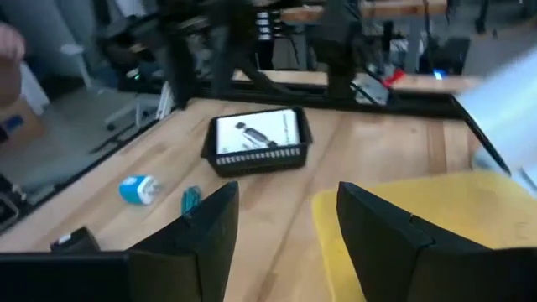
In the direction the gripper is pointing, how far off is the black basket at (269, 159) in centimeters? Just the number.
25.8

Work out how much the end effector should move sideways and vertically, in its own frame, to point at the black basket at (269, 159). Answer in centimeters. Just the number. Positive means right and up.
(-0.7, -9.3)

